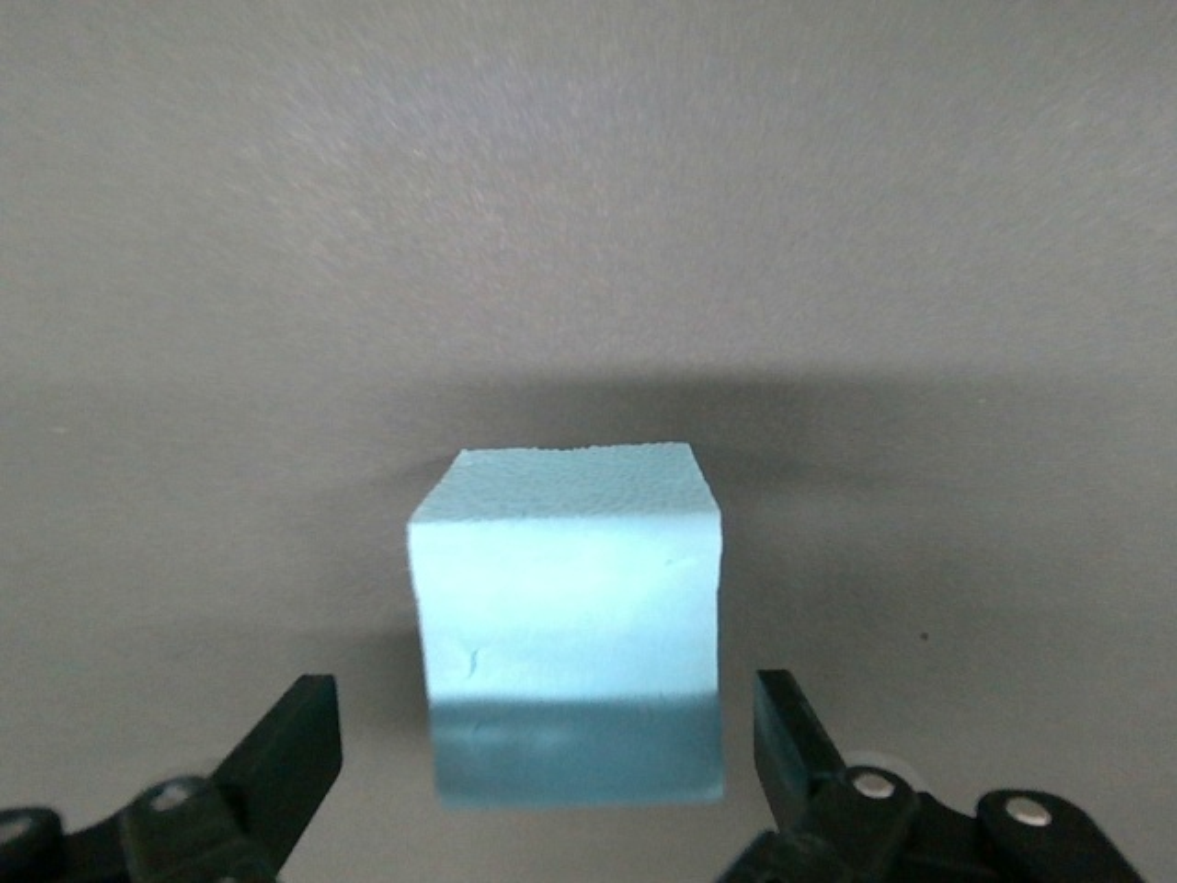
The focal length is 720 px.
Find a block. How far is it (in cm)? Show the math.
Pixel: (565, 565)
Endpoints: (422, 629), (716, 621)
Span in pixels = √((716 − 422)² + (629 − 621)²) = 294 px
Physical span ≈ 5.1 cm
Distance = focal length × physical span ÷ span in pixels = 720 × 5.1 ÷ 294 = 12.5 cm
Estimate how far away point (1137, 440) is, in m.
0.182
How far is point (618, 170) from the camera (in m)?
0.169
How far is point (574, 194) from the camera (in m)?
0.170
